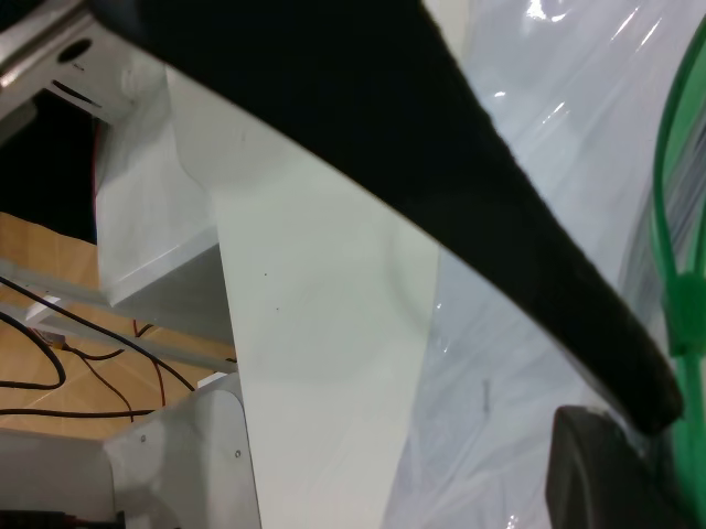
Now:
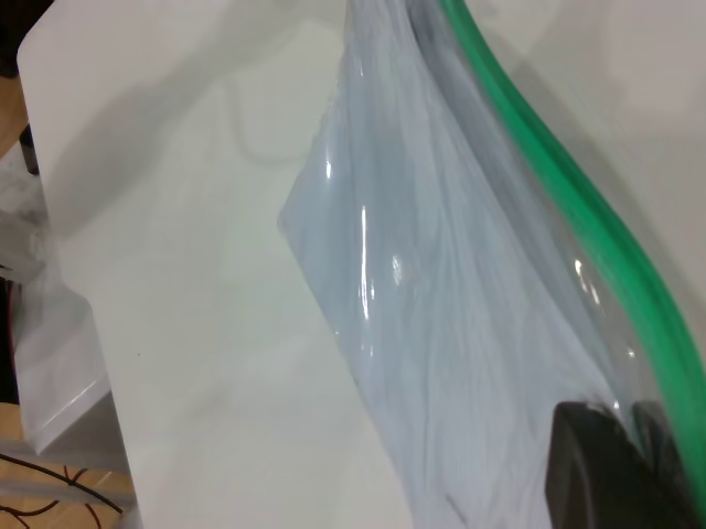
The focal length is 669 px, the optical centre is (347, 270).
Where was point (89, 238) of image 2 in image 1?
[219, 120]
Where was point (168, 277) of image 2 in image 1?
[315, 194]
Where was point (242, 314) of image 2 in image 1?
[409, 268]
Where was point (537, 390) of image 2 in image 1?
out of view
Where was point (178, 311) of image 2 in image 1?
[324, 240]
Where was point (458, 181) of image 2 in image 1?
out of view
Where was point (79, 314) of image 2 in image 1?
[168, 171]
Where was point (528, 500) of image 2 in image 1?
out of view
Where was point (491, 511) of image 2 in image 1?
out of view
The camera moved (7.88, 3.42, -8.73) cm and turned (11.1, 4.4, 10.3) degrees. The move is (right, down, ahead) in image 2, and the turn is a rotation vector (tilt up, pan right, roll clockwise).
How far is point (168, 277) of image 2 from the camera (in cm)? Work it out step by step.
Match in image 1: (315, 194)
Lens distortion: small
With the camera's turn undone = (315, 194) rotated by (-11.1, -4.4, -10.3) degrees = (262, 335)
Parallax in x = 262 - 168 = 94 px
Pixels from centre = 262 - 347 = -85 px
Depth = (focal length * move right - pixels from centre * move ahead) / parallax = (669 * 7.88 - (-85) * (-8.73)) / 94 = (5271.72 - 742.05) / 94 = 4529.67 / 94 = 48.2 cm
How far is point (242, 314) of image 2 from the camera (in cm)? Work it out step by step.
Match in image 1: (409, 268)
Lens distortion: small
With the camera's turn undone = (409, 268) rotated by (-11.1, -4.4, -10.3) degrees = (369, 392)
Parallax in x = 369 - 242 = 127 px
Pixels from centre = 369 - 347 = 22 px
Depth = (focal length * move right - pixels from centre * move ahead) / parallax = (669 * 7.88 - 22 * (-8.73)) / 127 = (5271.72 - (-192.06)) / 127 = 5463.78 / 127 = 43.0 cm
